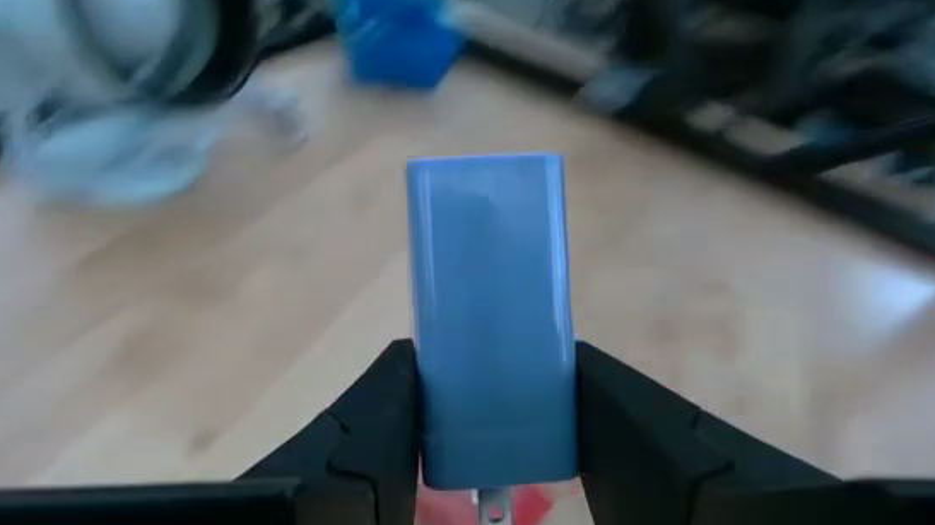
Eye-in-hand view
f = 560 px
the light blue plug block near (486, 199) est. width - 25 mm
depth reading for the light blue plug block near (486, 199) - 87 mm
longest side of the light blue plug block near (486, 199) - 52 mm
